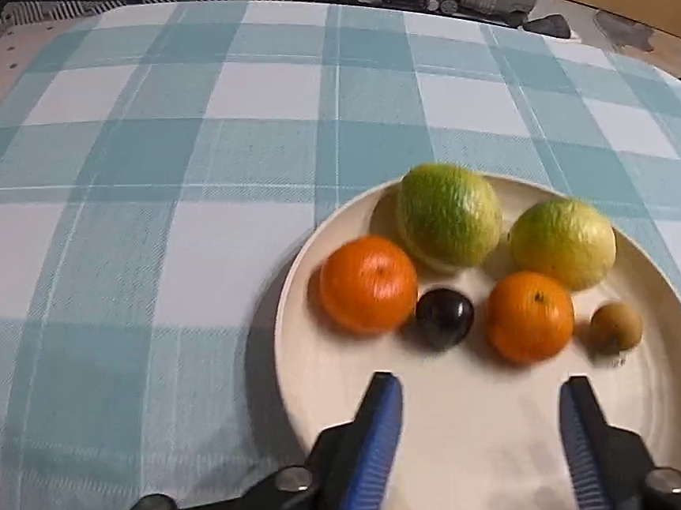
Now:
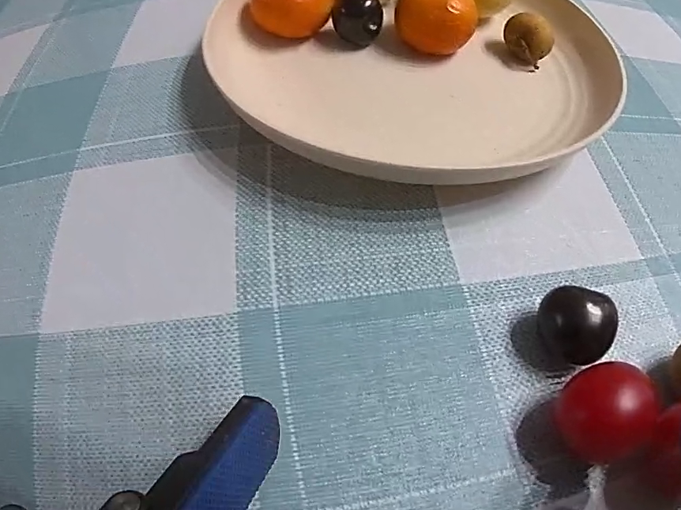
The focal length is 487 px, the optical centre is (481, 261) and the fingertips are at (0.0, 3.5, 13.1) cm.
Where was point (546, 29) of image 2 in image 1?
[637, 325]
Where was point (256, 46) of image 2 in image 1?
[329, 338]
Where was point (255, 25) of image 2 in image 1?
[328, 314]
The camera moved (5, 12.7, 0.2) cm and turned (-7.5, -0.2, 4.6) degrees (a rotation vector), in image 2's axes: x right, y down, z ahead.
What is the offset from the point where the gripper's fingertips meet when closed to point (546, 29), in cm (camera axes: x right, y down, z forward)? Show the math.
In image 1: (637, 325)
Lens distortion: too large to triangulate
Depth by eye ≈ 25.2 cm
Right of the camera ≈ 3.7 cm
Down from the camera ≈ -13.1 cm
Offset = (right, down, depth) − fingertips = (3.7, -13.1, 25.2) − (0.0, 3.5, 13.1) = (3.7, -16.6, 12.1) cm
Would the fingertips close on that exact spot? no
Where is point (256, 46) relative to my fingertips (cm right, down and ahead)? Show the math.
In image 1: (329, 338)
Lens distortion: too large to triangulate
Depth by eye ≈ 22.1 cm
Right of the camera ≈ -12.0 cm
Down from the camera ≈ -11.4 cm
Offset = (right, down, depth) − fingertips = (-12.0, -11.4, 22.1) − (0.0, 3.5, 13.1) = (-12.0, -14.9, 9.0) cm
Would the fingertips close on that exact spot? no
